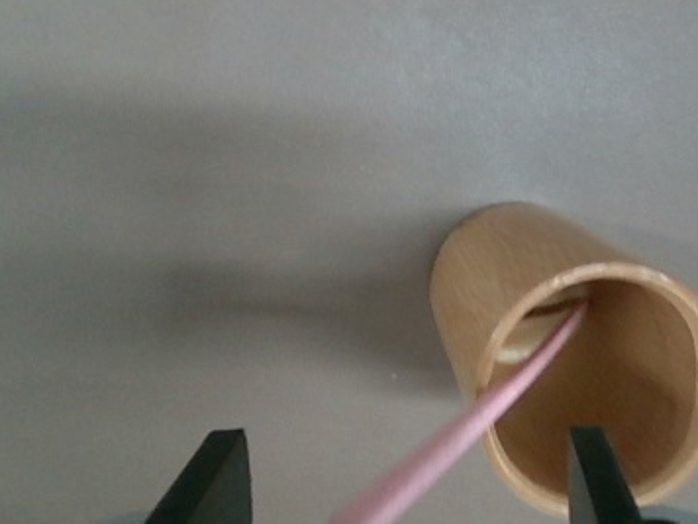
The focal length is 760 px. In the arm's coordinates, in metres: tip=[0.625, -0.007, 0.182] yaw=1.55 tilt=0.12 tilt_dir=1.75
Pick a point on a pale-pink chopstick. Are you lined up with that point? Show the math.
Pale-pink chopstick: pixel (453, 454)
Where the gripper would land: (382, 281)
Offset right in the image ≈ 0.013 m
Offset up in the image ≈ -0.012 m
Image right, in the arm's axes = (cos(yaw), sin(yaw)) = (cos(1.55), sin(1.55)) = (0.021, 1.000)
Image up, in the arm's axes = (-sin(yaw), cos(yaw)) = (-1.000, 0.021)
Move = offset right × image right + offset up × image up = 0.013 × (0.021, 1.000) + (-0.012) × (-1.000, 0.021) = (0.012, 0.013) m
New position = tip + move = (0.625, -0.007) + (0.012, 0.013) = (0.637, 0.006) m
Length of the move = √(0.012² + 0.013²) = 0.018 m
Lined up (within 0.02 m)? 0.018 < 0.02, so yes
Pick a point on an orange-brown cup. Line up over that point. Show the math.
Orange-brown cup: pixel (610, 385)
Where the gripper would land: (382, 281)
Offset right in the image ≈ 0.082 m
Offset up in the image ≈ -0.027 m
Image right, in the arm's axes = (cos(yaw), sin(yaw)) = (cos(1.55), sin(1.55)) = (0.021, 1.000)
Image up, in the arm's axes = (-sin(yaw), cos(yaw)) = (-1.000, 0.021)
Move = offset right × image right + offset up × image up = 0.082 × (0.021, 1.000) + (-0.027) × (-1.000, 0.021) = (0.029, 0.081) m
New position = tip + move = (0.625, -0.007) + (0.029, 0.081) = (0.654, 0.074) m
Length of the move = √(0.029² + 0.081²) = 0.086 m
Already lined up (within 0.02 m)? 0.086 ≥ 0.02, so no
